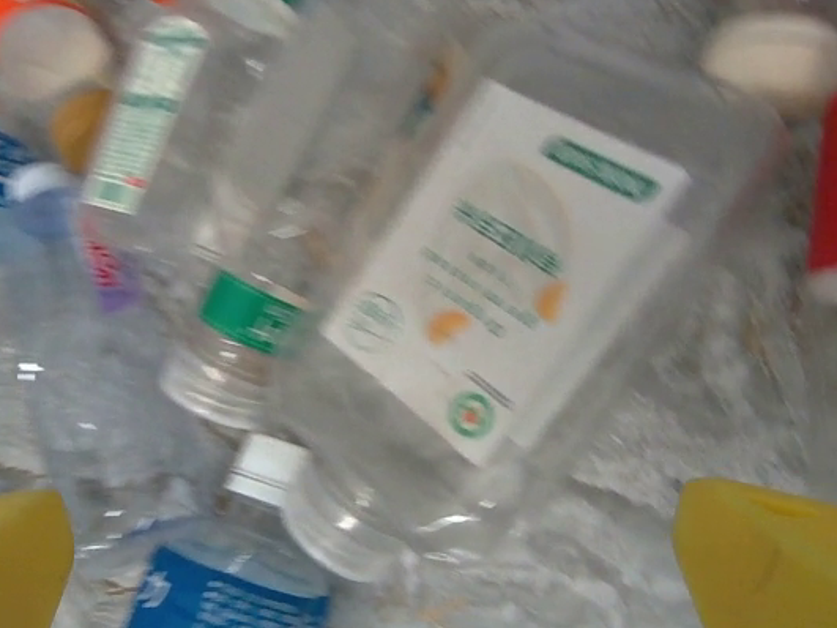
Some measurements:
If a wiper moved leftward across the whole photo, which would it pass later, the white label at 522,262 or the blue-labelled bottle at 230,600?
The blue-labelled bottle
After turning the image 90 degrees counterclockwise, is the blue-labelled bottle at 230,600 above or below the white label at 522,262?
Below
